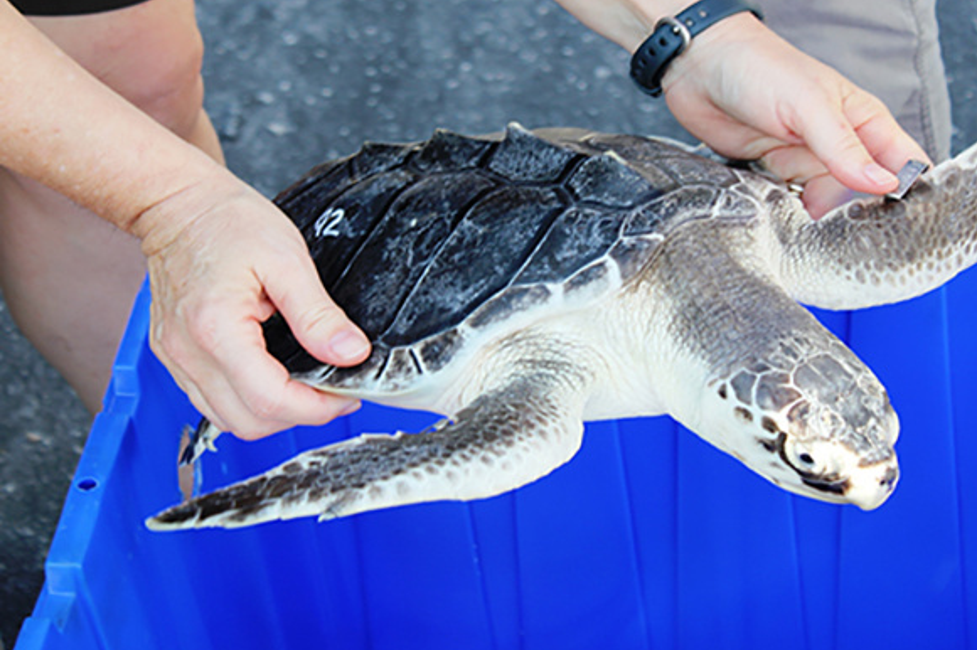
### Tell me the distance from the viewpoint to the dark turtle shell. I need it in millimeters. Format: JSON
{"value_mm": 841}

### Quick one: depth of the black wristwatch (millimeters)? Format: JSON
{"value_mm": 911}

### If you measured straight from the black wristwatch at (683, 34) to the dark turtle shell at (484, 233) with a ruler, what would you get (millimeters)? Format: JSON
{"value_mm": 155}

